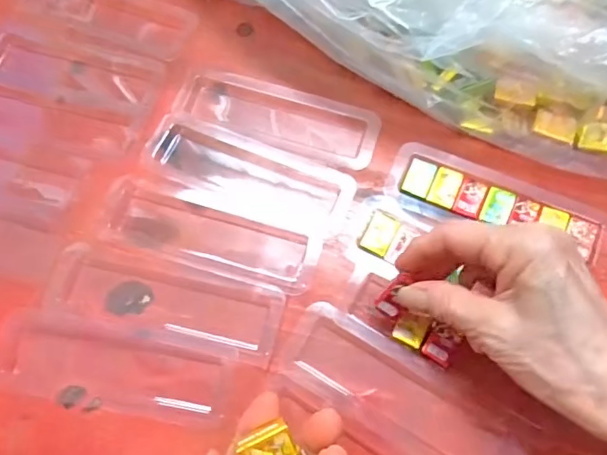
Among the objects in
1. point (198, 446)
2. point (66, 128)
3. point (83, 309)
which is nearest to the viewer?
point (198, 446)

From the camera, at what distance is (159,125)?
33.6 cm

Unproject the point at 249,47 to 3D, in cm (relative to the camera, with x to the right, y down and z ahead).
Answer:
(-4.0, -13.2, 36.4)

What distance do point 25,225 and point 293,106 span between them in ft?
0.63

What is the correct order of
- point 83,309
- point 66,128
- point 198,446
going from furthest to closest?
point 66,128, point 83,309, point 198,446

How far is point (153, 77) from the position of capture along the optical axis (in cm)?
35.0

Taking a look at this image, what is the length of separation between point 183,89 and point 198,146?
4.7cm

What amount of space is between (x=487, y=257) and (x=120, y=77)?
27.3 cm

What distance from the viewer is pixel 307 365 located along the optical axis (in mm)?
280

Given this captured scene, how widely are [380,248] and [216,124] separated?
0.14 meters

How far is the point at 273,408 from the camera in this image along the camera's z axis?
0.23 m

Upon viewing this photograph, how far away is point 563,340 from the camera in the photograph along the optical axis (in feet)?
0.67

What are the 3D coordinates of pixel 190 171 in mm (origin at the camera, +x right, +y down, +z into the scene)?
(-74, -37, 325)

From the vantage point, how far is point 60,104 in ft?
1.12

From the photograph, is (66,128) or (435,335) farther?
(66,128)

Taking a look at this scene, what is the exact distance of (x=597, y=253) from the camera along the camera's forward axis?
0.981 ft

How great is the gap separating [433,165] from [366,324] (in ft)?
0.36

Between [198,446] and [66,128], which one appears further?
[66,128]

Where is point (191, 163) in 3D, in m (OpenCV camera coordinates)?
(-0.074, -0.043, 0.328)

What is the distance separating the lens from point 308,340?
0.940 ft

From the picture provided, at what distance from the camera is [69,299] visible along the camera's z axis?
29.7 cm

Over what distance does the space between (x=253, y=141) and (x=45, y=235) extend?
146 mm

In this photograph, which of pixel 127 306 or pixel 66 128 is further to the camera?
pixel 66 128
